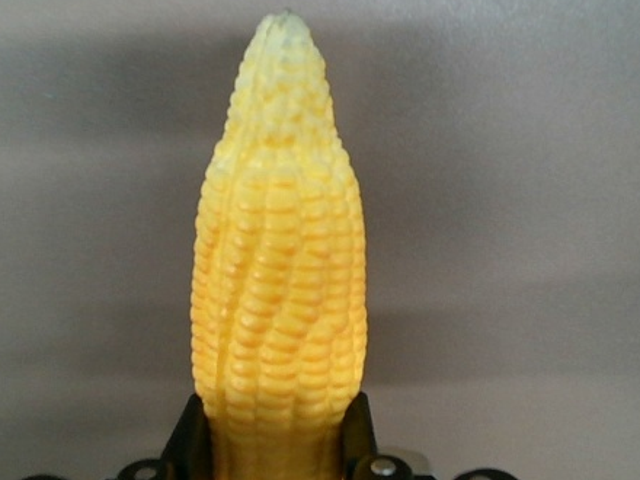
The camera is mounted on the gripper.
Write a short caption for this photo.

Ear of corn between gripper jaws

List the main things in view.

Corn cob, black gripper fingers, grey surface

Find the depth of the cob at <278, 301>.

0.129 m.

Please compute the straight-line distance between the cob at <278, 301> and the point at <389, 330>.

0.071 m.

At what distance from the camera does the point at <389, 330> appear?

0.190 m.

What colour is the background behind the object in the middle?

The background is grey.

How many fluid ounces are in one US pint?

There are 16 US fluid ounces in one US pint.

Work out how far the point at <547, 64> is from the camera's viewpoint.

0.156 m.

